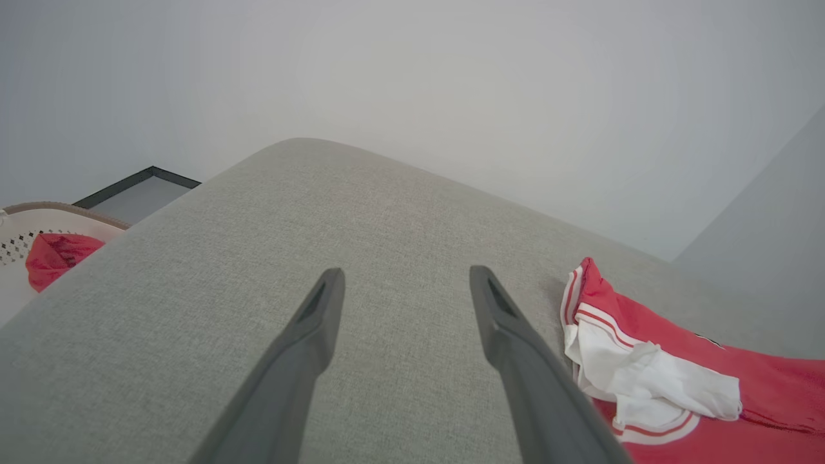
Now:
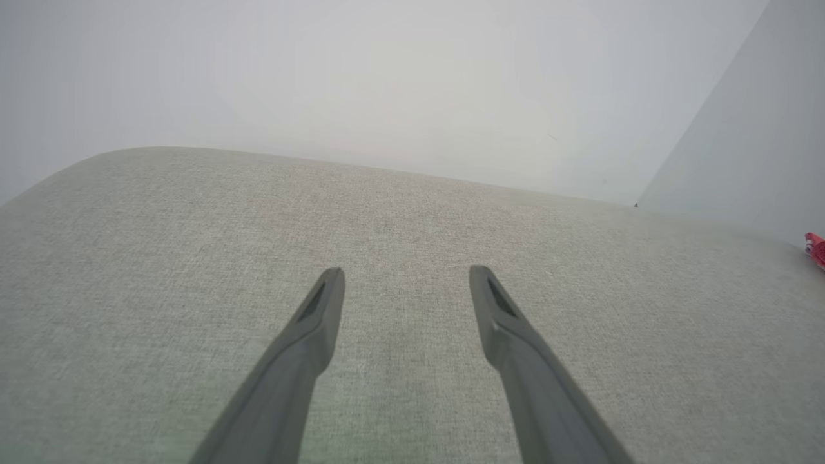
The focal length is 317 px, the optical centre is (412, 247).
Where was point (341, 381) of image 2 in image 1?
[464, 283]
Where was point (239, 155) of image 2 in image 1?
[387, 158]
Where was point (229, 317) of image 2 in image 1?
[408, 242]
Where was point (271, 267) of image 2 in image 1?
[424, 225]
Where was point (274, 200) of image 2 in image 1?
[418, 191]
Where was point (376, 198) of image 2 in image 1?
[477, 204]
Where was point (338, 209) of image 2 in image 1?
[456, 205]
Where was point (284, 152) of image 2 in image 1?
[398, 161]
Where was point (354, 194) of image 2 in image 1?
[464, 199]
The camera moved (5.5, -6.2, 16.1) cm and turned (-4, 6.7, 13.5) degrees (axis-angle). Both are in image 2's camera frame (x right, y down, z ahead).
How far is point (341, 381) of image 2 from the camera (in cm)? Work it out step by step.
Match in image 1: (464, 283)
Lens distortion: small
Without the rotation = (464, 283) rotated by (4, -6.7, -13.5) degrees = (431, 252)
Shift in y = 252 − 381 = -129 px
Pixels from centre = 252 − 247 = 5 px
Depth = (focal length × move down − pixels from centre × move ahead) ÷ shift = (317 × (-6.2) − 5 × 16.1) ÷ (-129) = (-1965.4 − 80.5) ÷ (-129) = -2045.9 ÷ (-129) = 15.9 cm
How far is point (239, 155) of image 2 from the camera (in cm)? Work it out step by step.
Match in image 1: (387, 158)
Lens distortion: small
Without the rotation = (387, 158) rotated by (4, -6.7, -13.5) degrees = (325, 145)
Shift in x = 325 − 239 = 86 px
Pixels from centre = 325 − 412 = -87 px
Depth = (focal length × move right − pixels from centre × move ahead) ÷ shift = (317 × 5.5 − (-87) × 16.1) ÷ 86 = (1743.5 − (-1400.7)) ÷ 86 = 3144.2 ÷ 86 = 36.6 cm
